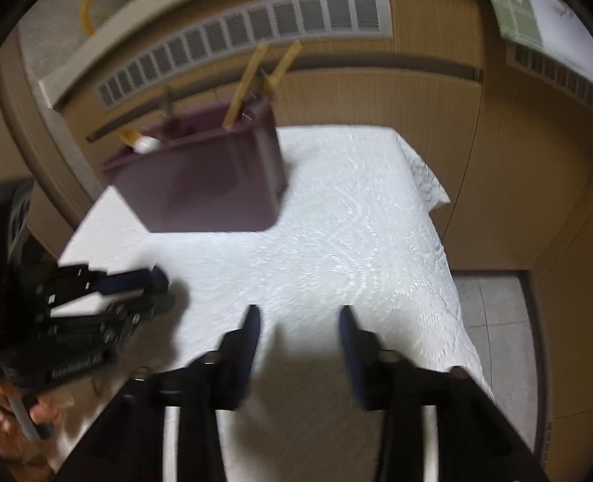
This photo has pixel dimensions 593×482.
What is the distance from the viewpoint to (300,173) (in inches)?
10.90

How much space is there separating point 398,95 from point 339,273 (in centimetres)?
29.9

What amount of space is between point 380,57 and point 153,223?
0.378 m

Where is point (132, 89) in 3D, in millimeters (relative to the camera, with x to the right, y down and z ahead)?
(-328, -307, 327)

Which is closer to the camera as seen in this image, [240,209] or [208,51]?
[240,209]

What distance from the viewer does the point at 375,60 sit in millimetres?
266

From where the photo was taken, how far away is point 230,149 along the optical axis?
0.157 meters

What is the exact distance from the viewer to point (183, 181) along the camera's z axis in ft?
0.614

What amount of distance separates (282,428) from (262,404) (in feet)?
0.069

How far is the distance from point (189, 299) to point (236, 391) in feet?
0.458

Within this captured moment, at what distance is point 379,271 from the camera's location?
0.176m

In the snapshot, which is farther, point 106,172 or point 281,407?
point 106,172

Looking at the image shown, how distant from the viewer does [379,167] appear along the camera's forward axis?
10.35 inches

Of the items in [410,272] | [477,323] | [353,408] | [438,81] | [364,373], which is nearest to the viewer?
[364,373]

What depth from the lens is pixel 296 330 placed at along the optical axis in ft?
0.519

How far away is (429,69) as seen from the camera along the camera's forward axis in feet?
0.824

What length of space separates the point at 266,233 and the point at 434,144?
0.330m

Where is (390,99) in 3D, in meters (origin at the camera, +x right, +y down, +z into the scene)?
(0.143, -0.218, 0.304)

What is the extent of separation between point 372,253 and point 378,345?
11.1cm

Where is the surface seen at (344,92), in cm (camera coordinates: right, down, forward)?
(7.2, -22.7, 31.4)

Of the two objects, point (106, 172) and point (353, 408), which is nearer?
point (353, 408)

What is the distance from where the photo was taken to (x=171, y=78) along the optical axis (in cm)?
31.6

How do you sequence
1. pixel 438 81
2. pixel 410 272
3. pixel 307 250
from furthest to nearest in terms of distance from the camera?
pixel 438 81 → pixel 307 250 → pixel 410 272
